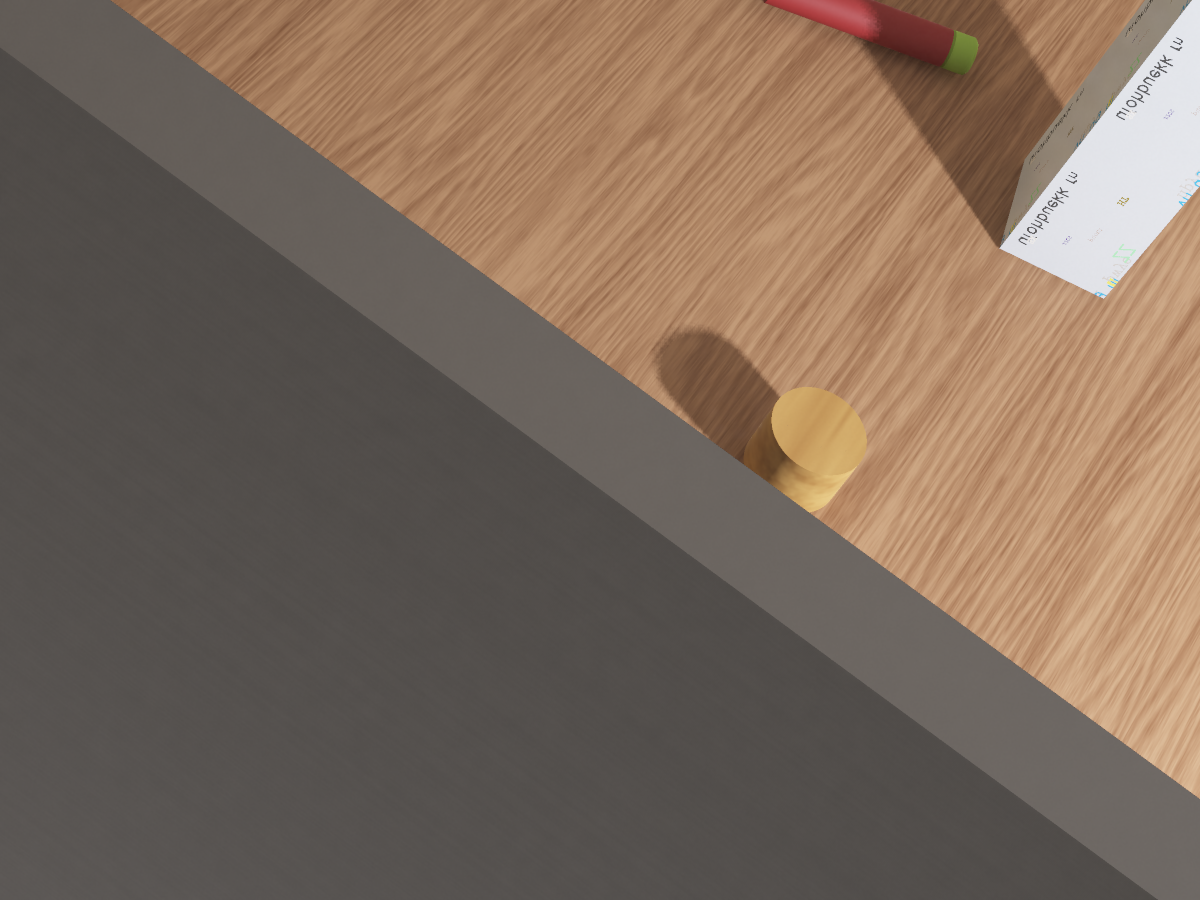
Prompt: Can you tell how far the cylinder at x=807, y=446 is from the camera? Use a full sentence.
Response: The range from the camera to the cylinder at x=807, y=446 is 83.4 cm.

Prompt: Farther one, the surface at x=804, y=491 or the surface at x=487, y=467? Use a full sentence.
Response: Of the surface at x=804, y=491 and the surface at x=487, y=467, the more distant from the viewpoint is the surface at x=804, y=491.

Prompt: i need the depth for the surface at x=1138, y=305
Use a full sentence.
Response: In camera coordinates, the surface at x=1138, y=305 has a depth of 94.4 cm.

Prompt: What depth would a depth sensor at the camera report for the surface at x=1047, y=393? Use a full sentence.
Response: From the viewpoint of this photo, the surface at x=1047, y=393 is 90.9 cm away.

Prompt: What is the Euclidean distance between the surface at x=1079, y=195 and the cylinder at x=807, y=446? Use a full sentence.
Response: The 3D distance between the surface at x=1079, y=195 and the cylinder at x=807, y=446 comes to 14.5 cm.

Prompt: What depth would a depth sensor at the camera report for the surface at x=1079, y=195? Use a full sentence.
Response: The distance between the lens and the surface at x=1079, y=195 is 90.5 cm.

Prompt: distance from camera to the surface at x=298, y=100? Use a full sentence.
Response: From the lens, the surface at x=298, y=100 is about 86.9 cm away.

